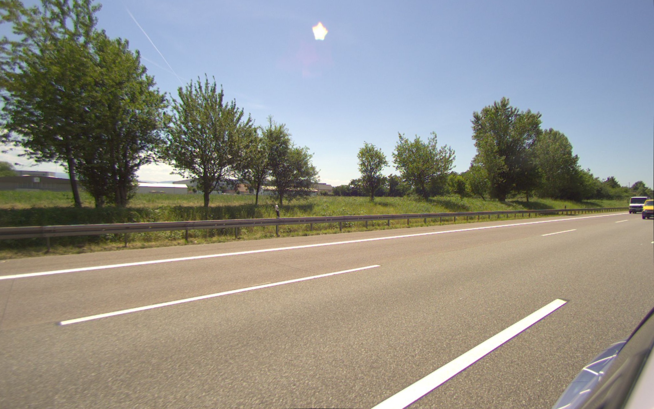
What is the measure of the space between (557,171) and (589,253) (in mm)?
65553

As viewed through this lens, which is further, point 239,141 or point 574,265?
point 239,141

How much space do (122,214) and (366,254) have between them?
34.8 ft

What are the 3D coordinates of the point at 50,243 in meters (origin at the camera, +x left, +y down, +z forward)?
(8.18, 1.24, 10.16)

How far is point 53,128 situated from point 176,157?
18.8 feet

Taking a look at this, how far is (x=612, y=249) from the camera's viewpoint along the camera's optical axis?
10.5 m

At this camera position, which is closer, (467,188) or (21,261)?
(21,261)

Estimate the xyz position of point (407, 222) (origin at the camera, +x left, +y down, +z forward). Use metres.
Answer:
(-5.97, 1.47, 23.81)

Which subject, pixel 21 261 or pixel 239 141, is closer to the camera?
pixel 21 261

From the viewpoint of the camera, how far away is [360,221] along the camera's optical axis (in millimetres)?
21293

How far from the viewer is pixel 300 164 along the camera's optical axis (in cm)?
2202

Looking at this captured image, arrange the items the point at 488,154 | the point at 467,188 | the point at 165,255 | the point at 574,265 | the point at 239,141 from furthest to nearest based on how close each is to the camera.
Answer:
the point at 488,154, the point at 467,188, the point at 239,141, the point at 165,255, the point at 574,265

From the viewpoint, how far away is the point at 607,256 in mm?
9268

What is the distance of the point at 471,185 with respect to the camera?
143 ft

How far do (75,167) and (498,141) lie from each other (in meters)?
50.3

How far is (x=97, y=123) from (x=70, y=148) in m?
3.62

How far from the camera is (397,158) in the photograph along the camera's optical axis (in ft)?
114

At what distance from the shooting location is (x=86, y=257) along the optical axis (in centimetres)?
887

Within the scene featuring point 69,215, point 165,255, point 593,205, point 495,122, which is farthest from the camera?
point 593,205

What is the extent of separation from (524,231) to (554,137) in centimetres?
6154

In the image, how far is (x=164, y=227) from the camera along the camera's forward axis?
1175 cm

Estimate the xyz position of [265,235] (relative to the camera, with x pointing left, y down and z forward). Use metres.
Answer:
(2.37, 1.38, 14.12)

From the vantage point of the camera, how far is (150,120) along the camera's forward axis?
1602 centimetres
